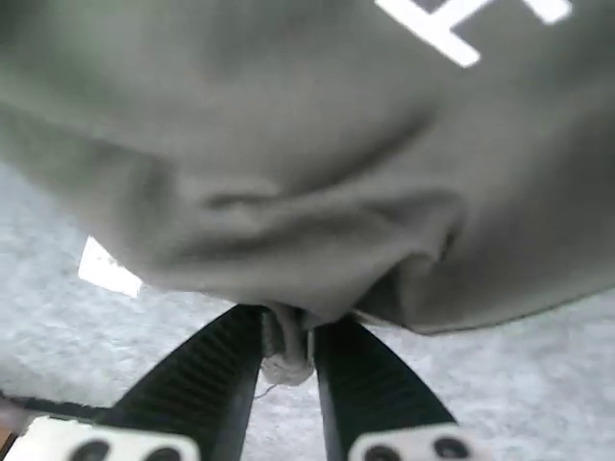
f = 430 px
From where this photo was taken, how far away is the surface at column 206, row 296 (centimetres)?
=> 11.8 cm.
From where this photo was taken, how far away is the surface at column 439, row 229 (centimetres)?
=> 10.3 cm.
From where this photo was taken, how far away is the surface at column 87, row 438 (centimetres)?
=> 7.2 cm.
